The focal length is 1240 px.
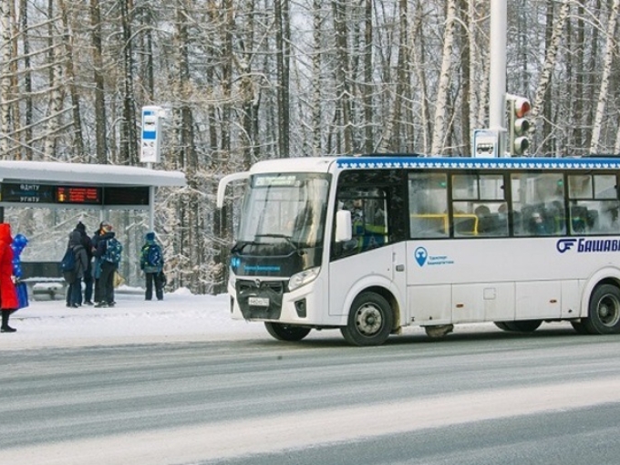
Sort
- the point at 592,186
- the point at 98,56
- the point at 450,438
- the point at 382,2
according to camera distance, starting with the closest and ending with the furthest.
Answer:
the point at 450,438 → the point at 592,186 → the point at 98,56 → the point at 382,2

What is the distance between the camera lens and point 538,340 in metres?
20.0

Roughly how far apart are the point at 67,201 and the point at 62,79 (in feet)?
35.8

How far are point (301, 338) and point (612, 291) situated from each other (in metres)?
5.35

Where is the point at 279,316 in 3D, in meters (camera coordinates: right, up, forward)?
(-0.45, -1.25, 18.42)

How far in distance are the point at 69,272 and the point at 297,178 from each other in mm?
8061

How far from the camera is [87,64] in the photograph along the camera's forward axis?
3861 centimetres

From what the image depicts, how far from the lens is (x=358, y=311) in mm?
18655

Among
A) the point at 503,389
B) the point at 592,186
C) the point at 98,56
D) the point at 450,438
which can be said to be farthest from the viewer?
the point at 98,56

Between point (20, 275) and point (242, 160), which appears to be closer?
point (20, 275)

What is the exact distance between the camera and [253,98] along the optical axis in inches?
1673

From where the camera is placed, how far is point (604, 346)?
18.5 m

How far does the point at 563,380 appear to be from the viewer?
45.5 ft

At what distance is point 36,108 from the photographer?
171ft

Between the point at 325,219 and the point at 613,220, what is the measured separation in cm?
573

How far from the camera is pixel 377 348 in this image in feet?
60.1

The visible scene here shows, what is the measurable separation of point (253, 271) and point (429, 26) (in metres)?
33.2

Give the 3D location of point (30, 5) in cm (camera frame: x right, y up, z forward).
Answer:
(-1007, 817, 4480)

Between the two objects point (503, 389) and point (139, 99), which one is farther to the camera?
point (139, 99)

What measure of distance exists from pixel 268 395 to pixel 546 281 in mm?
8811

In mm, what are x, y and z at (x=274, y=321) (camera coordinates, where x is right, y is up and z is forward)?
(-524, -1328, 18564)

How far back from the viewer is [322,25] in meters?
46.5

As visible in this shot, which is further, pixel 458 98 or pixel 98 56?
pixel 458 98
